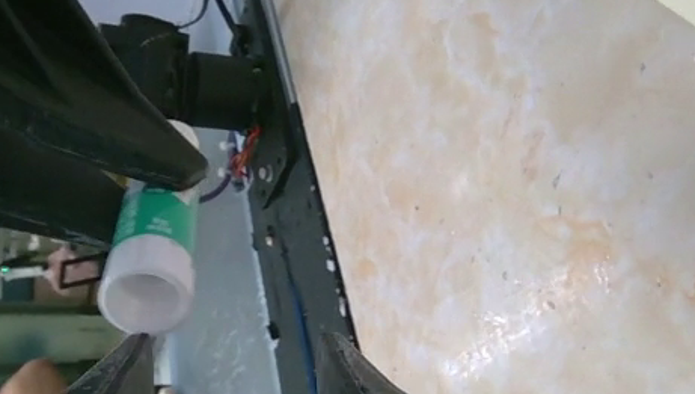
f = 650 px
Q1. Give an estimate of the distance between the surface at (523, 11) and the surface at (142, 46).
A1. 0.305 metres

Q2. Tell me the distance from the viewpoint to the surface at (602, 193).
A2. 0.242 metres

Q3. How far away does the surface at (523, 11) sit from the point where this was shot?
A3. 0.286 metres

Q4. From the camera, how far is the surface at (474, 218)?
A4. 0.305 metres

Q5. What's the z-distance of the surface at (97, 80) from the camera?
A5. 0.165 metres

